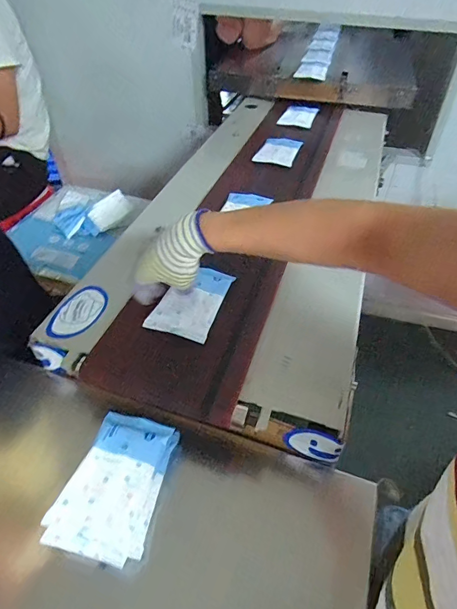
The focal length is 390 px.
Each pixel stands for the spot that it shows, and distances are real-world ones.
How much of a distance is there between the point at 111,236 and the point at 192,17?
629 millimetres

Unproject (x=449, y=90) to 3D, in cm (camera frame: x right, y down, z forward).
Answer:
(60.4, -58.6, 101.6)

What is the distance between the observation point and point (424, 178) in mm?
1267

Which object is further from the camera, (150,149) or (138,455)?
(150,149)

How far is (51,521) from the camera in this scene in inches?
15.78

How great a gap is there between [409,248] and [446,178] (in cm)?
116.4

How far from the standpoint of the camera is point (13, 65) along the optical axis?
104.1 cm

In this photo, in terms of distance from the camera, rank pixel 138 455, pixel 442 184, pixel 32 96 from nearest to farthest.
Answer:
pixel 138 455
pixel 32 96
pixel 442 184

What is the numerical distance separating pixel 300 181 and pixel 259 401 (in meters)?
0.796

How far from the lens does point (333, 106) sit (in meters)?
1.077

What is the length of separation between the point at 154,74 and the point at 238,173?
1.546ft

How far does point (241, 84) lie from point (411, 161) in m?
0.585

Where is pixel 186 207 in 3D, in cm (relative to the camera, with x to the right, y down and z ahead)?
(-11.7, -27.6, 108.2)

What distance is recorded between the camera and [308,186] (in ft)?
3.749

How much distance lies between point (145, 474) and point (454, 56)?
4.368 ft

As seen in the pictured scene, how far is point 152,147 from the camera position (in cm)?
138.5

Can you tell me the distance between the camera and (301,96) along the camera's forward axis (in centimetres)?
108.2

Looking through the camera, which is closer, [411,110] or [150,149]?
[411,110]

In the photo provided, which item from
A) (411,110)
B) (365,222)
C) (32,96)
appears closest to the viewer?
(365,222)

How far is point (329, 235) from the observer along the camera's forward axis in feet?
1.278

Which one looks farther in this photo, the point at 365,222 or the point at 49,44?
the point at 49,44

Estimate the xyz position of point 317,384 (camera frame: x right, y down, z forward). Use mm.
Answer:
(121, 108, 529)

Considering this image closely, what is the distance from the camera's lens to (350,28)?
1.026 m
